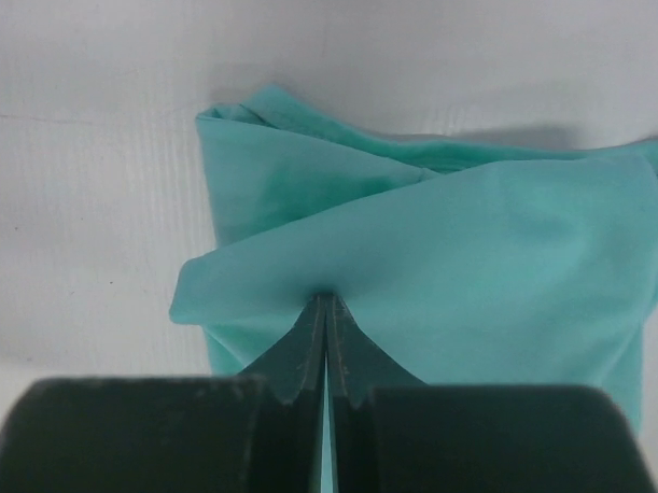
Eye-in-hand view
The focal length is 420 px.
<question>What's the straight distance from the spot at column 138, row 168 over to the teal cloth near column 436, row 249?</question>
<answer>approximately 146mm</answer>
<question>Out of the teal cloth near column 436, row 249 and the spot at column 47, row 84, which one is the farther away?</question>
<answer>the spot at column 47, row 84</answer>
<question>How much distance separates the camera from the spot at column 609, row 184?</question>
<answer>approximately 158mm</answer>
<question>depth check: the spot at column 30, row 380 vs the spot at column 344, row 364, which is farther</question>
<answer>the spot at column 30, row 380</answer>
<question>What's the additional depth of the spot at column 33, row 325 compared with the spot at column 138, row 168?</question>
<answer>approximately 41mm</answer>
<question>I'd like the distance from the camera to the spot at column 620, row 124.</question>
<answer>approximately 172mm</answer>
